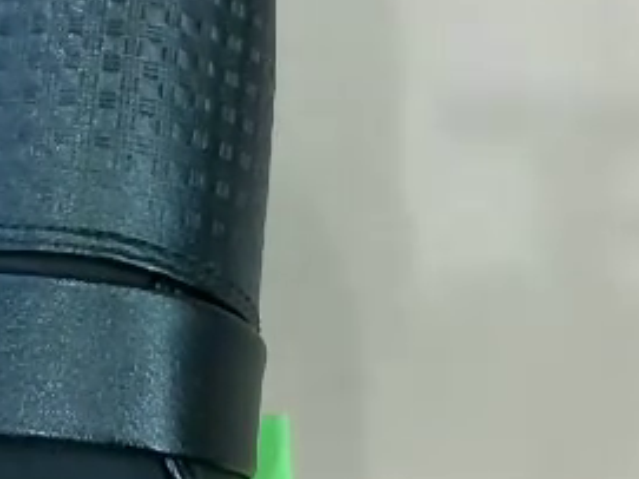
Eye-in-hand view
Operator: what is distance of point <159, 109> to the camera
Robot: 0.102 m
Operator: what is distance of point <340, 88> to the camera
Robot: 0.283 m
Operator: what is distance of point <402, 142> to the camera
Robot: 0.282 m
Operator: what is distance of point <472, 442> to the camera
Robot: 0.287 m
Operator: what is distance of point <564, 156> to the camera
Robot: 0.275 m
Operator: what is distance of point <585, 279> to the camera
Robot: 0.278 m
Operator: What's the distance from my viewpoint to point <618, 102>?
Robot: 0.272 m
